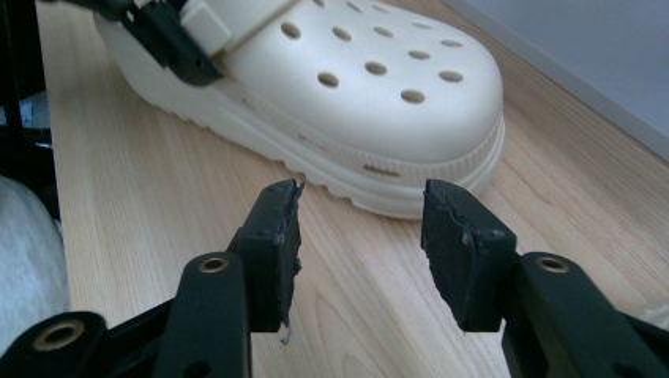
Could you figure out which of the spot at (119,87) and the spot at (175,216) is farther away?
the spot at (119,87)
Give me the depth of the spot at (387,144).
15.6 centimetres
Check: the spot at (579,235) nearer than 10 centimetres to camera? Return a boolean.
false
